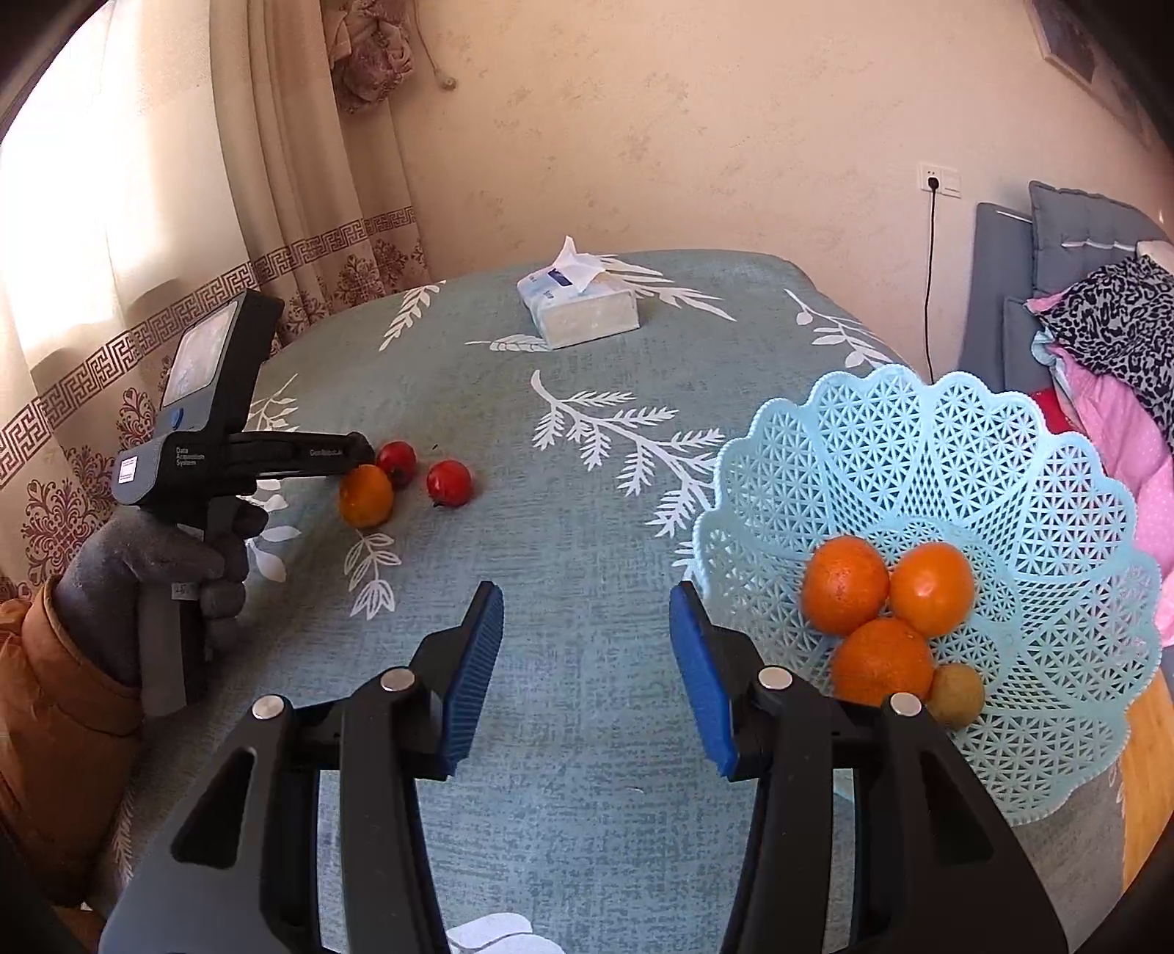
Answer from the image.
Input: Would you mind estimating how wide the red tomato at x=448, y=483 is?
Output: 2.7 cm.
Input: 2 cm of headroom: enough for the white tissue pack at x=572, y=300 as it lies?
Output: No.
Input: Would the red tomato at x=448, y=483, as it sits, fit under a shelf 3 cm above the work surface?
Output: Yes.
